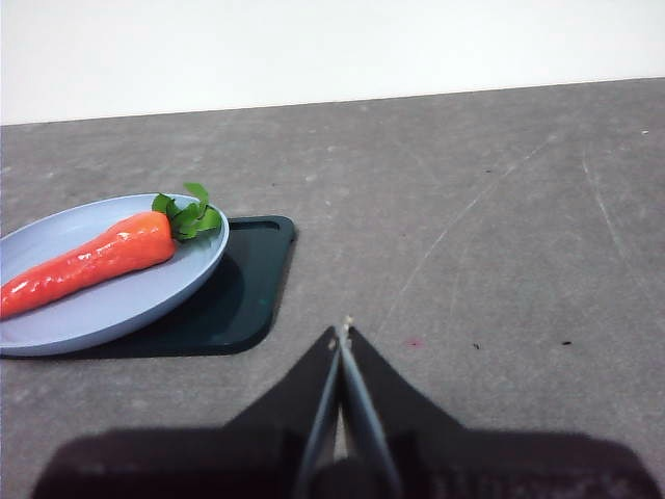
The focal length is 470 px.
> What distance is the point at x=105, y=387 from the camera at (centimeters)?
28.2
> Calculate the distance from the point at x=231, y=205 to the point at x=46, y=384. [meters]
0.234
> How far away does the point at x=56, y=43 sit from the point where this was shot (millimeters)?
721
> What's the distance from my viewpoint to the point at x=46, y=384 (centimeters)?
28.9
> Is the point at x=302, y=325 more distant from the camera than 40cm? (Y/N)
N
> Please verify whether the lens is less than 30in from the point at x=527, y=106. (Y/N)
Y
